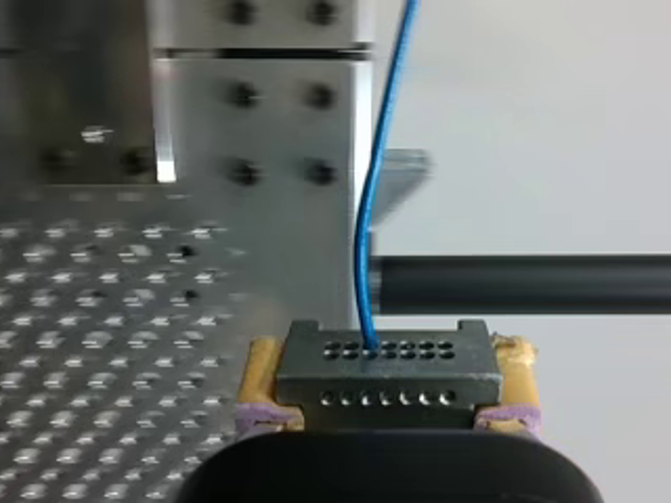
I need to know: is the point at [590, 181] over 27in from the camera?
No
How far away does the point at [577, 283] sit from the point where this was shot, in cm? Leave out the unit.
29.6
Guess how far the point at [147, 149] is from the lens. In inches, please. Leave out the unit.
10.0
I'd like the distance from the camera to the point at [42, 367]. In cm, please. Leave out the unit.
29.3
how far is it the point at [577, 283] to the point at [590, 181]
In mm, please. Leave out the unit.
49
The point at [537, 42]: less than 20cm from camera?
No
